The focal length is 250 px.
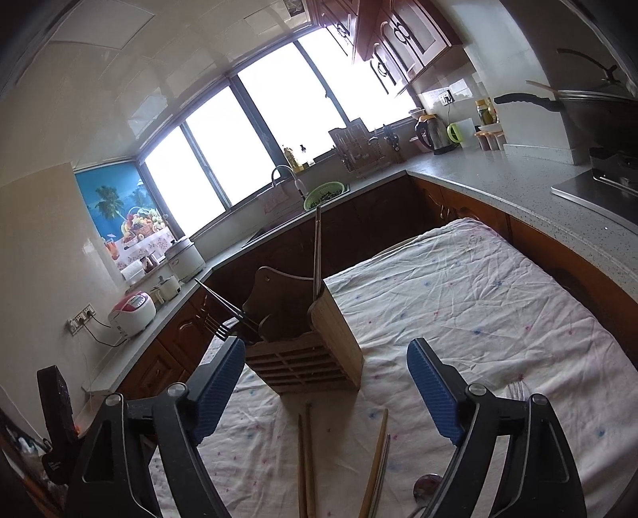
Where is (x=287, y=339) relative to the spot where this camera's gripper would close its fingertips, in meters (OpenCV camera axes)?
(-0.044, 0.040, 0.148)

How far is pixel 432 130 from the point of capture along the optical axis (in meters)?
1.144

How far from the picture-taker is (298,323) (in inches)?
12.64

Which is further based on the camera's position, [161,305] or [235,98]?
[235,98]

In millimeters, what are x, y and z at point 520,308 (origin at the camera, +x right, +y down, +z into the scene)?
(263, 47, 250)

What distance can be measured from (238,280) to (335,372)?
146.6 centimetres

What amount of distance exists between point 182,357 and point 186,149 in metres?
1.944

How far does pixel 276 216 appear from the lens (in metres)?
1.949

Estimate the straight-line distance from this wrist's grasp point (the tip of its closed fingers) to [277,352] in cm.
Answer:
18.3

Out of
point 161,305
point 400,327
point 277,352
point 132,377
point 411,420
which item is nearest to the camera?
point 411,420

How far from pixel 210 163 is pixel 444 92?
6.735 ft

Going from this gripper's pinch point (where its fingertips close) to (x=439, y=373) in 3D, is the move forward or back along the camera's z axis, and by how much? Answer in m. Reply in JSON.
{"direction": "back", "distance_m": 0.049}

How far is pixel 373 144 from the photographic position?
1.506 metres

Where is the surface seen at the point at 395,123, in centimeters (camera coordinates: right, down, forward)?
(58.2, -122.8, 168.1)

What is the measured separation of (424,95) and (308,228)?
1436mm

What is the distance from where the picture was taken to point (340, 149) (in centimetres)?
155.0

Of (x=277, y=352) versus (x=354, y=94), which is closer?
(x=277, y=352)

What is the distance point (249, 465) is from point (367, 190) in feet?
4.328

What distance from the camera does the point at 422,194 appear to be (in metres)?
1.134

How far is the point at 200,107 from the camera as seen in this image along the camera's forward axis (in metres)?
1.718

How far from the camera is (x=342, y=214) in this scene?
1.373 metres

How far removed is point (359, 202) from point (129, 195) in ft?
7.011

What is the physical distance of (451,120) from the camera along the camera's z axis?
126.6 centimetres

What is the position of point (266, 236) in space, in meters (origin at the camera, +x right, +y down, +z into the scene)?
(-0.350, -0.225, 1.466)

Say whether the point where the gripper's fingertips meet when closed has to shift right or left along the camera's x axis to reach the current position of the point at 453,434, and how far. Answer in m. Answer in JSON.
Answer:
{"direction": "right", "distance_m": 0.041}

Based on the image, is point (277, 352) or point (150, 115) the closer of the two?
point (277, 352)

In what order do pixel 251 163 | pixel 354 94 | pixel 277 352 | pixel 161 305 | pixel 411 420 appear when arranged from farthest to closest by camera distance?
1. pixel 251 163
2. pixel 354 94
3. pixel 161 305
4. pixel 277 352
5. pixel 411 420
